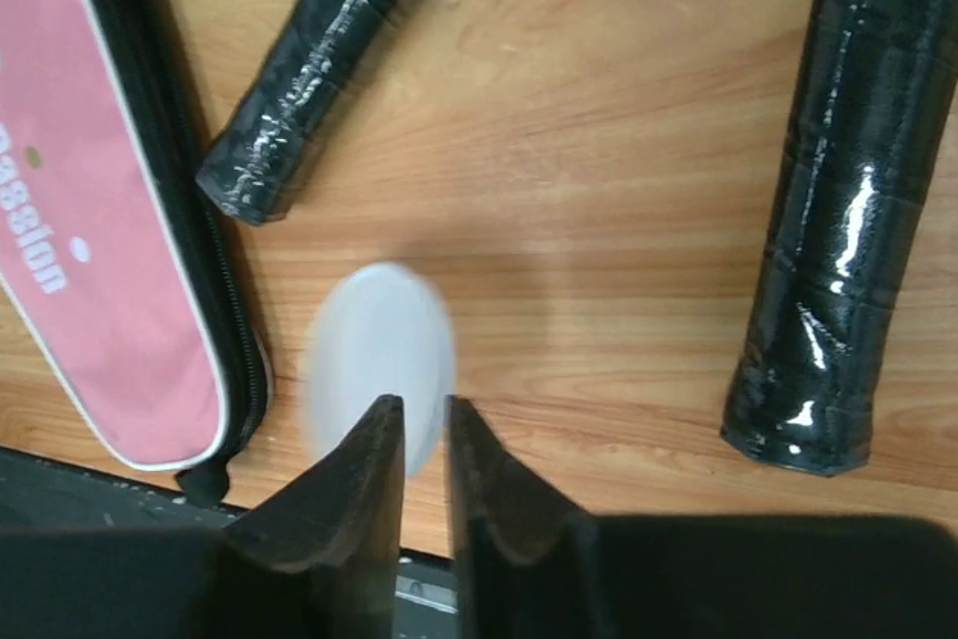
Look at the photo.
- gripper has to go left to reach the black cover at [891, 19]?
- no
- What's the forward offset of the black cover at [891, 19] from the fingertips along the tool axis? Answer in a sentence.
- Projected onto the approach axis, the distance from the fingertips to the black cover at [891, 19] comes to 0.028 metres.
